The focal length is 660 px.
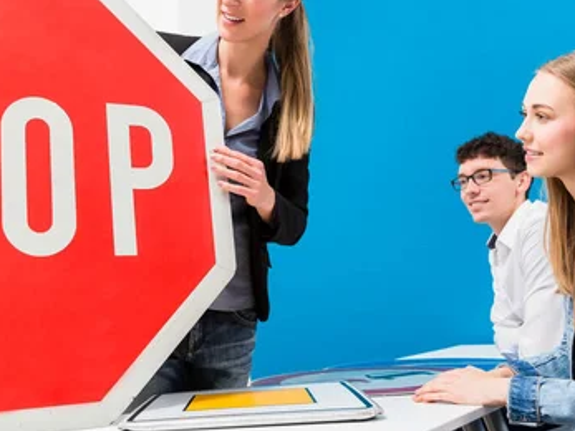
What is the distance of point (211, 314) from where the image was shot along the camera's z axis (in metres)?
1.02

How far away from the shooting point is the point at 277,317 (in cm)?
286

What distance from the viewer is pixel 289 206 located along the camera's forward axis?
1021 mm

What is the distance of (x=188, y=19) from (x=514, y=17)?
168 cm

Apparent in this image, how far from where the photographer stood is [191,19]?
3.36 meters

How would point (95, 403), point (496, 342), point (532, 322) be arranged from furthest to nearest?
point (496, 342) → point (532, 322) → point (95, 403)

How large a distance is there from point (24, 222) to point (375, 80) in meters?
2.17

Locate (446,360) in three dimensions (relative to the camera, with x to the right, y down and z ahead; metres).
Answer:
(0.50, 0.46, 2.13)

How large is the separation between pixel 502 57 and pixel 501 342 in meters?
1.00

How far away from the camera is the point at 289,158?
106 centimetres

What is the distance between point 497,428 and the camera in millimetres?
1151

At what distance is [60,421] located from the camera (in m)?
0.70

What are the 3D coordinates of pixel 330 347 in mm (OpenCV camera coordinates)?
(172, 532, 2693)

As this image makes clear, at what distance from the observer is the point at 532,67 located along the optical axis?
229cm

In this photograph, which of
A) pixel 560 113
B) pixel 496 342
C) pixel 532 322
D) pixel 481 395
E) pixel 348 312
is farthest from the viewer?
pixel 348 312

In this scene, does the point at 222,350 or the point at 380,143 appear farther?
the point at 380,143

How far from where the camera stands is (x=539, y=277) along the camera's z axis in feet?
5.83

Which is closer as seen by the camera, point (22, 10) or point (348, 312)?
point (22, 10)

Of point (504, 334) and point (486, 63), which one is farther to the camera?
point (486, 63)

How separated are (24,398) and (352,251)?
2082 mm

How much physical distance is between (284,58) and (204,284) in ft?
1.72

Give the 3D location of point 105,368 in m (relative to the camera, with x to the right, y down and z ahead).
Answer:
(-0.20, 0.17, 0.72)

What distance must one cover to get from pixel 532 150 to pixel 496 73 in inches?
46.2
